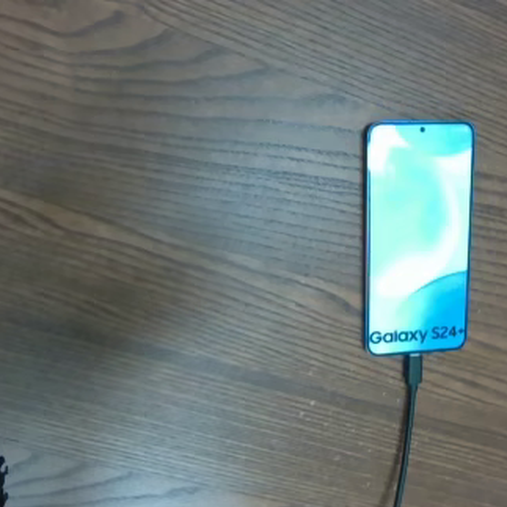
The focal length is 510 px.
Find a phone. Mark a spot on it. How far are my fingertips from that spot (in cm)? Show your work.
Where the fingertips would meet: pixel (240, 464), depth: about 9.5 cm
Phone: pixel (421, 151), depth: about 33.5 cm
Ahead = object depth - fingertip depth = 33.5 - 9.5 = 24.0 cm
Right of the fingertips: about 11.6 cm
Down from the fingertips: about -12.1 cm
Total distance = sqrt(ahead^2 + right^2 + down^2) = sqrt(24.0^2 + 11.6^2 + (-12.1)^2) = 29.3 cm
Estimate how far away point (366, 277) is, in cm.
34.6
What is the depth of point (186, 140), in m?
0.319
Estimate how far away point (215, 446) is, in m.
0.357
